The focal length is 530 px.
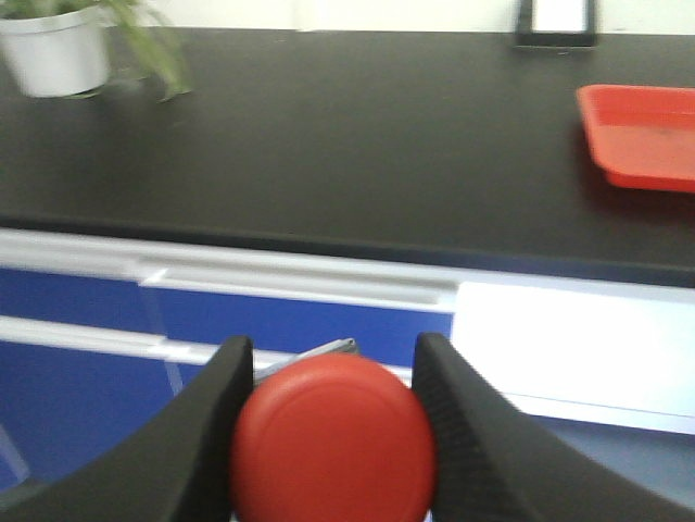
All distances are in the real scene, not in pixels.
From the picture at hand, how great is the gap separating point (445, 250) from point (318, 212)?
0.512ft

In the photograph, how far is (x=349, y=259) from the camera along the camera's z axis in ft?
1.918

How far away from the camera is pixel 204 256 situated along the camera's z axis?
625 millimetres

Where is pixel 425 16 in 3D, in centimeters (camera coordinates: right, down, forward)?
(18.3, -46.3, 113.2)

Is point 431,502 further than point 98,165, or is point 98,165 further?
point 98,165

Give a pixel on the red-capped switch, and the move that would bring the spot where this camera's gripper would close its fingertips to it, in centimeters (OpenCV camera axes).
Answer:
(331, 440), offset (-0.1, 0.6, -2.5)

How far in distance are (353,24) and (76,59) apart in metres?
0.565

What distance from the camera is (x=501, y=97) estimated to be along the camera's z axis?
0.848 meters

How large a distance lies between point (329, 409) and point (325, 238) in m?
0.483

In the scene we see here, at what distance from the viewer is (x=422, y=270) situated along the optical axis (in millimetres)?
574

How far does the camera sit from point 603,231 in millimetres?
559

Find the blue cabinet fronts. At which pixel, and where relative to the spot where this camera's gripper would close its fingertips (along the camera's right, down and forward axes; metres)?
(283, 320), offset (-0.068, 0.074, 0.554)

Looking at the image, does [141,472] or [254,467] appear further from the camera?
[254,467]

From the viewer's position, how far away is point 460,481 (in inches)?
3.49

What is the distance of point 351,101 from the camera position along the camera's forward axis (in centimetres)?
86.4

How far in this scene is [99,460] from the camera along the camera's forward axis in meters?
0.070

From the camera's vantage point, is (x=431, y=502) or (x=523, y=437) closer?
(x=523, y=437)

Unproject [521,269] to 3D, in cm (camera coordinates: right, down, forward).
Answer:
(17.6, 3.0, 51.7)
